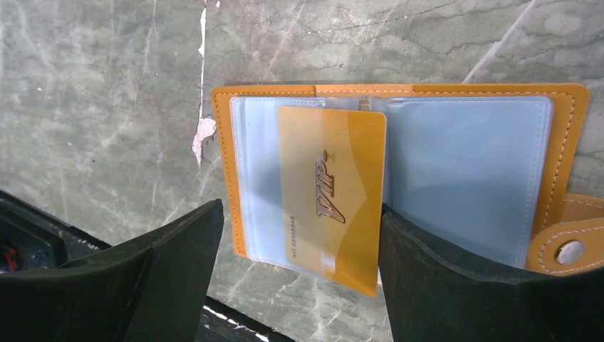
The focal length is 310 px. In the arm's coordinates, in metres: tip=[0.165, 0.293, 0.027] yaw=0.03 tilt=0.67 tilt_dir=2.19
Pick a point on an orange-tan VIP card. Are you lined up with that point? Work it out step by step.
Orange-tan VIP card: pixel (332, 139)
Going straight down, the gripper lands at: (300, 203)
Error right in the picture ≈ 0.016 m
Error up in the picture ≈ 0.035 m
Picture right, in the arm's axes = (cos(yaw), sin(yaw)) = (cos(0.03), sin(0.03)) = (1.000, 0.030)
Picture up, in the arm's axes = (-sin(yaw), cos(yaw)) = (-0.030, 1.000)
Move = error right × picture right + error up × picture up = 0.016 × (1.000, 0.030) + 0.035 × (-0.030, 1.000) = (0.015, 0.035) m
Goal = tip + move = (0.165, 0.293) + (0.015, 0.035) = (0.180, 0.328) m
Length of the move = √(0.015² + 0.035²) = 0.038 m
Lined up (within 0.02 m)? 0.038 ≥ 0.02, so no
